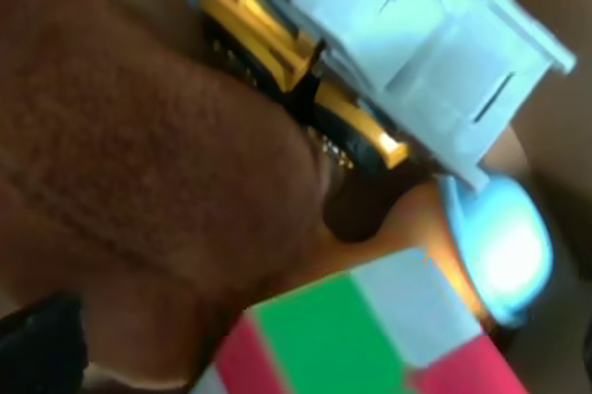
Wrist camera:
An arrow drawn on the photo from the light blue ball to the brown plush toy points which way horizontally, right or left? Answer in JSON.
Answer:
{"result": "left"}
Which side edge of the image, left or right, would the light blue ball reach first if pushed sideways along the shortest route out? Answer in JSON.
Answer:
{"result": "right"}
Panning which way, left or right, would bring the brown plush toy through the centre of the view before it exits? Answer in JSON.
Answer:
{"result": "left"}
